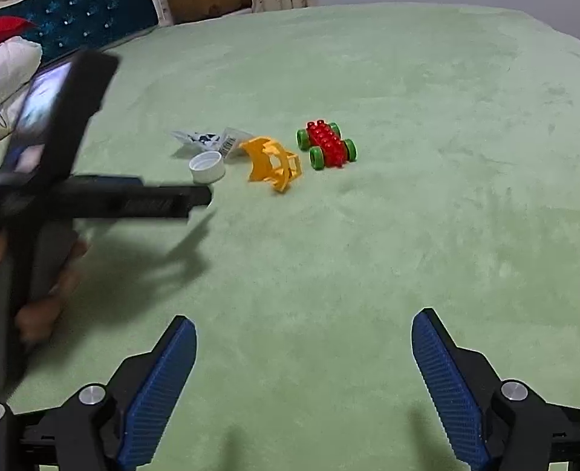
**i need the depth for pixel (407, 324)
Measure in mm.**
approximately 174 mm

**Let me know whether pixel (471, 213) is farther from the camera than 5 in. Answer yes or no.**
yes

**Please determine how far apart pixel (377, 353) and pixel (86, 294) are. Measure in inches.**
approximately 7.7 in

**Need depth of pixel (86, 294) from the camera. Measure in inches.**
approximately 9.1 in

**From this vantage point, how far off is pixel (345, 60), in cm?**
approximately 58.3 cm

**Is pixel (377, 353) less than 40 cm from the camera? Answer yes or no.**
yes

